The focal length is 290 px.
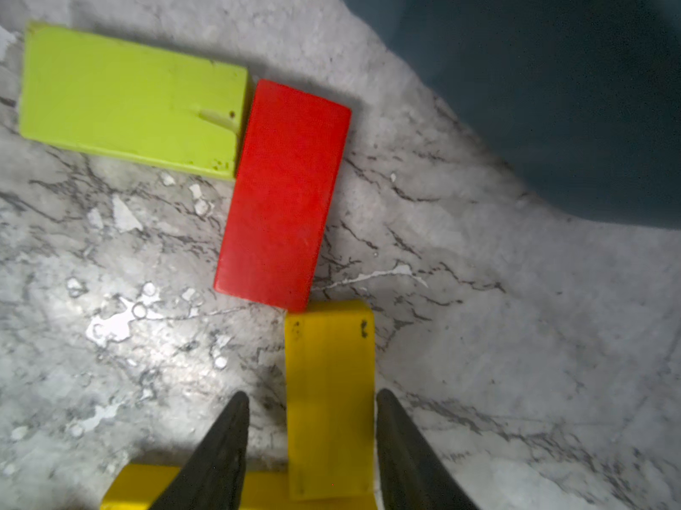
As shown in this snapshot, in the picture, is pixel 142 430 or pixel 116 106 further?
pixel 142 430

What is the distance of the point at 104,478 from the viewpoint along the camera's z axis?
0.10 metres

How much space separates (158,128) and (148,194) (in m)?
0.03

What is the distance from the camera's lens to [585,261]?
121 mm

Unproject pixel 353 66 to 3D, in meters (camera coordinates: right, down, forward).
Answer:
(0.004, -0.062, 0.100)

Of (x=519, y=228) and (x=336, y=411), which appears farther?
(x=519, y=228)

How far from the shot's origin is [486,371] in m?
0.12

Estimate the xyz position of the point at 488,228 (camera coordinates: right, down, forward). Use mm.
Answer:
(55, -10, 114)

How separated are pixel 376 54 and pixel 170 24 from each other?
7.1 centimetres

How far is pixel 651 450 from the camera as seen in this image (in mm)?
135

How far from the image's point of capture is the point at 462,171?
0.360 ft

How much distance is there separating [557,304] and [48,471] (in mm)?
201

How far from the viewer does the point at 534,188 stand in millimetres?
109

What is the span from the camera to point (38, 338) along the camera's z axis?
0.300 feet

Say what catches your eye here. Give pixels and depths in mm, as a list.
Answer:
- lime-green block [132, 101]: 76 mm
- marble table [48, 264]: 90 mm
- yellow bar [329, 353]: 92 mm
- red block [283, 194]: 86 mm

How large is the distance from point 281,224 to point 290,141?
23 mm

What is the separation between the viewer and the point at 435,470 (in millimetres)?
68
